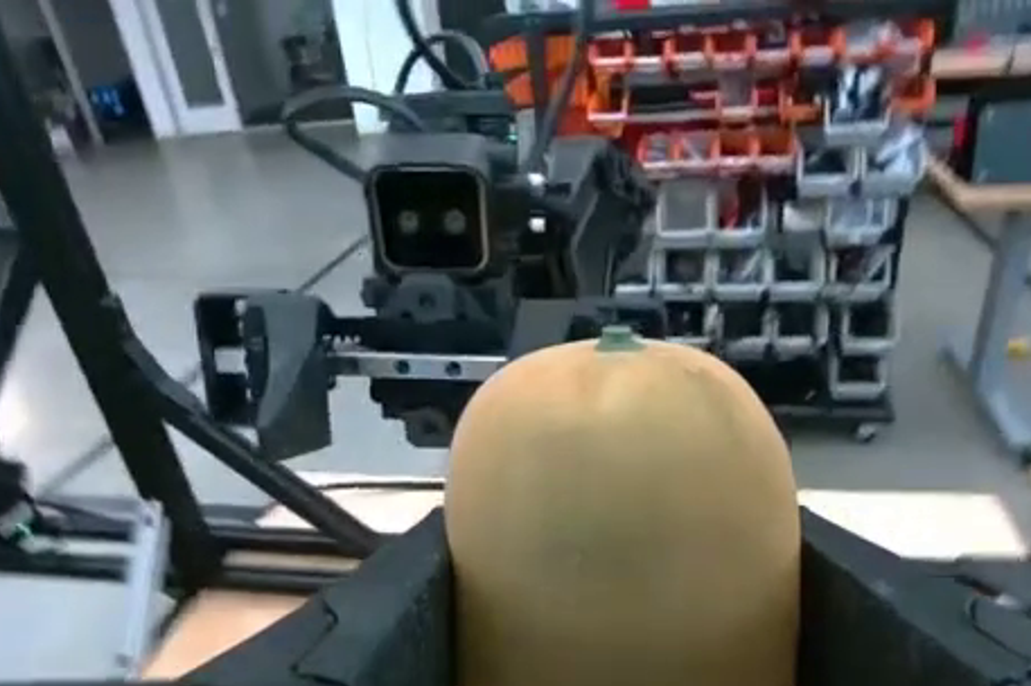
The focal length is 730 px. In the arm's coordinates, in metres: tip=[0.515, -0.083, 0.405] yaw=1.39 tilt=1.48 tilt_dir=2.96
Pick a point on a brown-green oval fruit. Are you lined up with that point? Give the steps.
Brown-green oval fruit: at (619, 563)
Where the gripper would land if lowered straight down: (613, 532)
Gap right in the picture ≈ -0.001 m
Gap up in the picture ≈ -0.026 m
Picture right, in the arm's axes = (cos(yaw), sin(yaw)) = (cos(1.39), sin(1.39)) = (0.180, 0.984)
Picture up, in the arm's axes = (-sin(yaw), cos(yaw)) = (-0.984, 0.180)
Move = gap right × picture right + gap up × picture up = -0.001 × (0.180, 0.984) + (-0.026) × (-0.984, 0.180) = (0.025, -0.006) m
Target = tip + move = (0.515, -0.083) + (0.025, -0.006) = (0.540, -0.089) m
Length of the move = √(0.025² + (-0.006)²) = 0.026 m
Lined up (within 0.02 m)? 0.026 ≥ 0.02, so no
